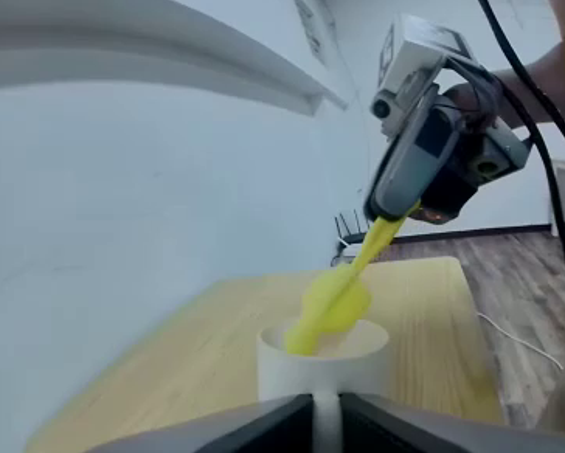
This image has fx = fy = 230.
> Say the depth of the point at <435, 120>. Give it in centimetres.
13.0 centimetres
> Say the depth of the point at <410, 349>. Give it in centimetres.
19.3 centimetres
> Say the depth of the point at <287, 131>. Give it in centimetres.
122.3 centimetres
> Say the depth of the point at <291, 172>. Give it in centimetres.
117.6 centimetres
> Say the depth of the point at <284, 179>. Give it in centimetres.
111.6 centimetres
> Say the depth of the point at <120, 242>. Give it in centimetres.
45.7 centimetres
